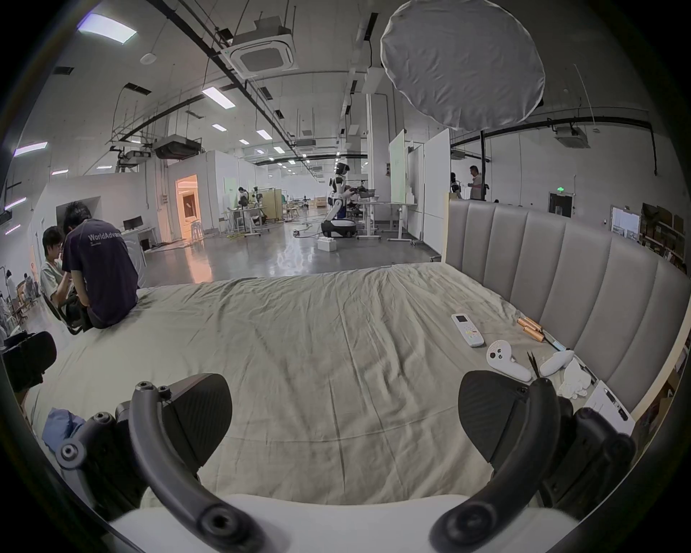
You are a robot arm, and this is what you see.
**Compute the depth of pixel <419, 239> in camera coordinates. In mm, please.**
3505

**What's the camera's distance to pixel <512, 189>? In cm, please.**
571.6

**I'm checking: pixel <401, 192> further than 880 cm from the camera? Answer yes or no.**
No.

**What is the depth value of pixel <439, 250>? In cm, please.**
271.0

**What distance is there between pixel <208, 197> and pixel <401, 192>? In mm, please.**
6123

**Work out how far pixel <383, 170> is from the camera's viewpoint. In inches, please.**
204.5

